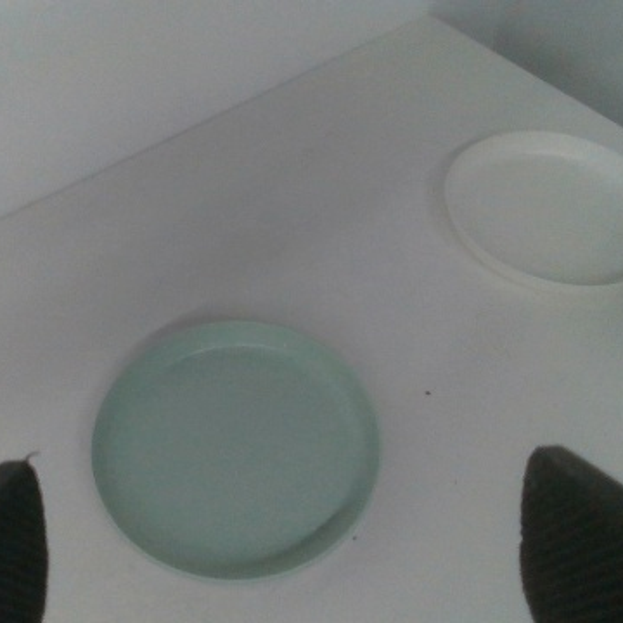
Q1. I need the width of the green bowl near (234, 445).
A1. 191 millimeters wide.

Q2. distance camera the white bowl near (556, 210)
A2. I'd say 682 millimeters.

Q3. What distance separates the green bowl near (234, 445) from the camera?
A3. 535 millimeters or so.

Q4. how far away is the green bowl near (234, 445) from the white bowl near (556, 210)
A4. Close to 360 millimeters.

